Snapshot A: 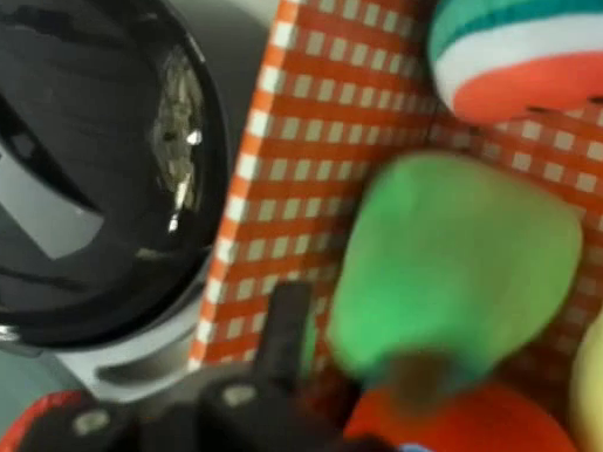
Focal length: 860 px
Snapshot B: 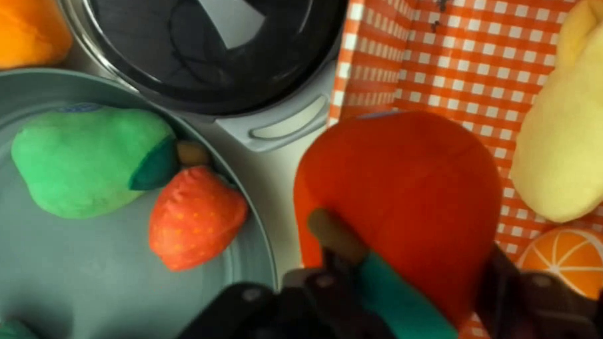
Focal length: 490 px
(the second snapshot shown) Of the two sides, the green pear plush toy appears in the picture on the left.
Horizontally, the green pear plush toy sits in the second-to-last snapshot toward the right.
